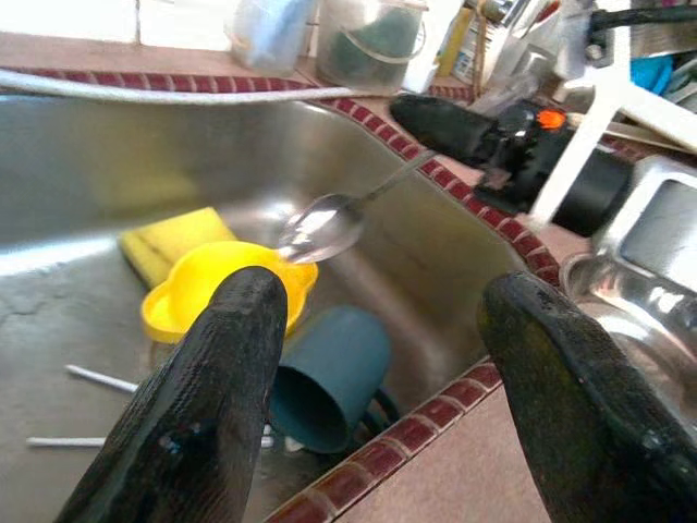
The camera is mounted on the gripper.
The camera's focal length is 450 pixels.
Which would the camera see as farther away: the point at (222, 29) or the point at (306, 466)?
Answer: point at (222, 29)
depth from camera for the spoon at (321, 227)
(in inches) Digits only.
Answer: 13.3
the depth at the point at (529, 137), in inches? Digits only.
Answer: 8.9
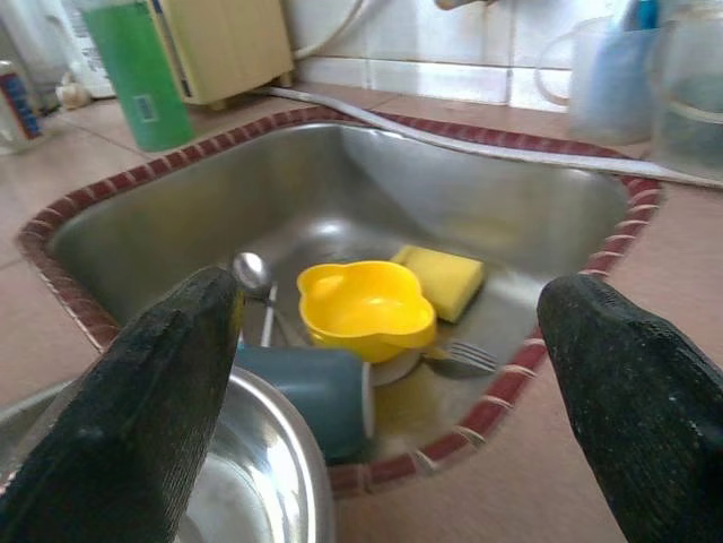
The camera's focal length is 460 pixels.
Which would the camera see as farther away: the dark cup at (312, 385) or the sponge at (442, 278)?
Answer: sponge
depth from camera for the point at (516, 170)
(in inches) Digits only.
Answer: 14.4
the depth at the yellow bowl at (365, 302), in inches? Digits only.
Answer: 16.4
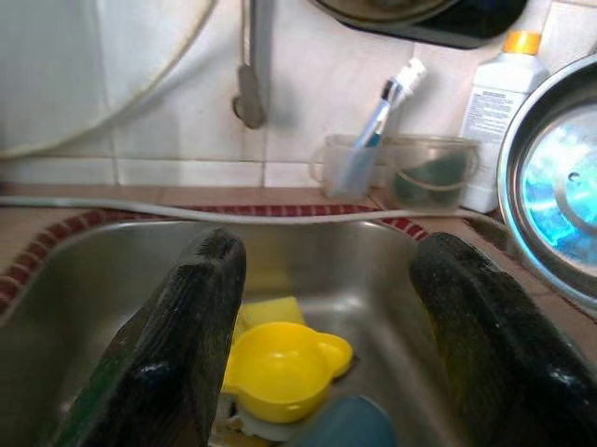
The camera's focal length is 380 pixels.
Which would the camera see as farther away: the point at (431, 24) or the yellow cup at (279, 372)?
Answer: point at (431, 24)
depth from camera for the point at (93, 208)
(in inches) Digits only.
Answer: 16.2
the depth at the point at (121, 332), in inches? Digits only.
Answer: 2.6
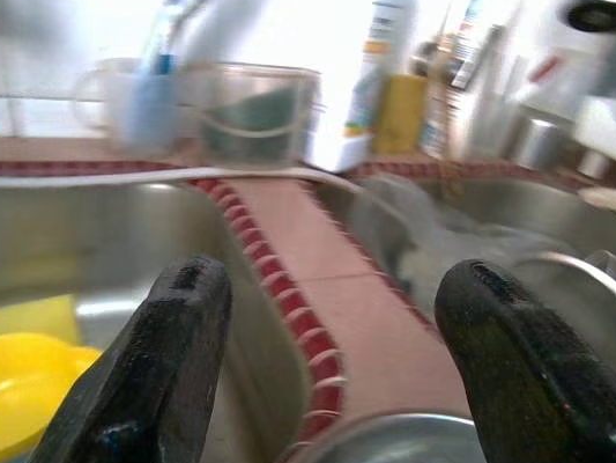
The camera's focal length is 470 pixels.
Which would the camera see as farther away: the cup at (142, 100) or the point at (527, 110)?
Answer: point at (527, 110)
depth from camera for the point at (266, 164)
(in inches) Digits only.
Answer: 17.0
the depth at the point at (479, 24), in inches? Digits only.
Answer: 20.9
